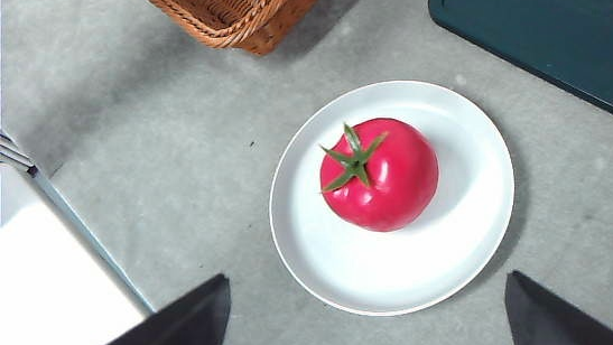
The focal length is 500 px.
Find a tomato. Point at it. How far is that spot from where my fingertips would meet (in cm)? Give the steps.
Where the fingertips would meet: at (371, 288), depth ≈ 12.3 cm
Tomato: at (379, 174), depth ≈ 33.0 cm
Forward = object depth - fingertip depth = 33.0 - 12.3 = 20.7 cm
Right of the fingertips ≈ 0.7 cm
Down from the fingertips ≈ -2.5 cm
Total distance = √(forward² + right² + down²) = √(20.7² + 0.7² + (-2.5)²) = 20.9 cm
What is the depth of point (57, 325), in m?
0.427
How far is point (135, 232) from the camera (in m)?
0.445
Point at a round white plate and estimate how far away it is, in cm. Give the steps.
Position in the image: (364, 272)
Edge pixels: (270, 197), (512, 197)
Size in pixels = 512 - 270 = 242 px
True size ≈ 18.3 cm
Depth = focal length · true size / size in pixels = 500 · 18.3 / 242 = 37.8 cm
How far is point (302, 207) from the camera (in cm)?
40.2
